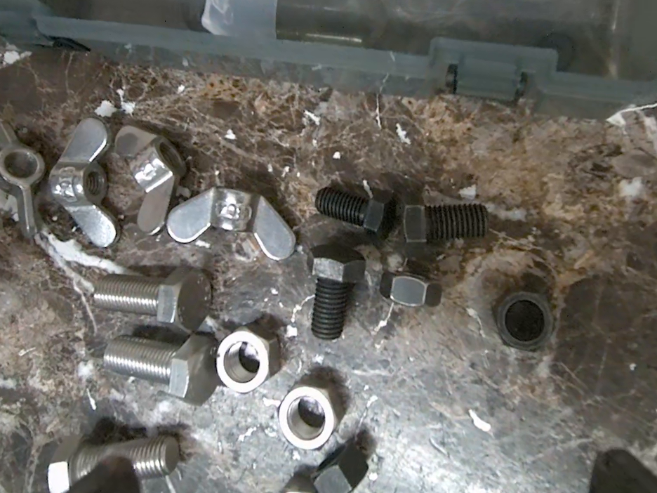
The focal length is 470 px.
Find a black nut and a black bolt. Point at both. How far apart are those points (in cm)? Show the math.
Black nut: pixel (341, 472), depth ~ 18.0 cm
Black bolt: pixel (434, 223), depth ~ 18.2 cm
Offset across the image ~ 9.5 cm
Depth offset = 18.2 - 18.0 = 0.2 cm
Straight-line distance = sqrt(offset across the image**2 + depth offset**2) = sqrt(9.5**2 + 0.2**2) = 9.5 cm
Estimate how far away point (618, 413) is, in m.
0.181
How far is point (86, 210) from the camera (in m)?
0.222
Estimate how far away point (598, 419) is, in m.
0.183
